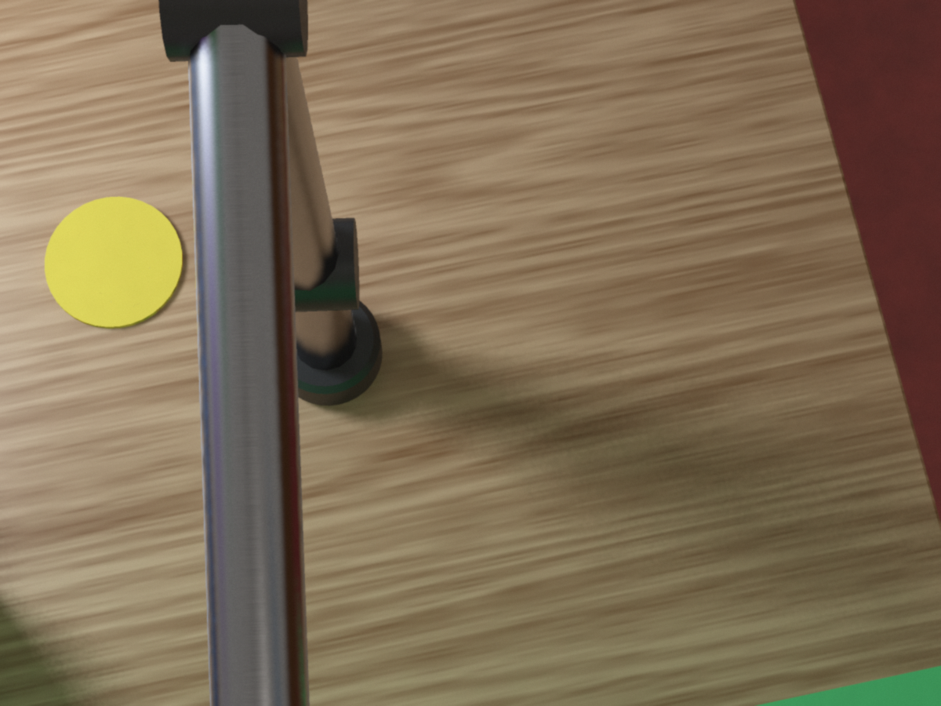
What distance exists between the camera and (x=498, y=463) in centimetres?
145.7

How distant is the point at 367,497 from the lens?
1.452 m

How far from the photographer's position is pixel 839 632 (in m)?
1.422

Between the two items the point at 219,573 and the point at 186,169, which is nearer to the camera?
the point at 219,573

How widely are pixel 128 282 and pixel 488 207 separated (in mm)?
241

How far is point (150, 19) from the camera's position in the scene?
1552 mm

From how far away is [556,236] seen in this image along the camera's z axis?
150.2cm

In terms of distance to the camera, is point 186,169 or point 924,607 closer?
point 924,607

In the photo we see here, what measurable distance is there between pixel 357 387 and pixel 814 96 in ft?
1.205

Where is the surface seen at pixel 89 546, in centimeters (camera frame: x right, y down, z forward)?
(-24.1, 12.2, 144.5)

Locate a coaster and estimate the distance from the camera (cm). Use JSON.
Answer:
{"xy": [114, 262], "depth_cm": 149.6}

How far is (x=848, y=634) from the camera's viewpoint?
1.422m

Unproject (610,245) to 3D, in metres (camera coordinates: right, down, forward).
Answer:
(0.092, -0.071, 1.499)

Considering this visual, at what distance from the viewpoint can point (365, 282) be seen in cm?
149.4

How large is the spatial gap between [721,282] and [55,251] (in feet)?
1.431

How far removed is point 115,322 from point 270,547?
1.927 feet

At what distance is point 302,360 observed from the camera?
4.723 feet

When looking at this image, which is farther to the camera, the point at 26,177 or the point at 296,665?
the point at 26,177
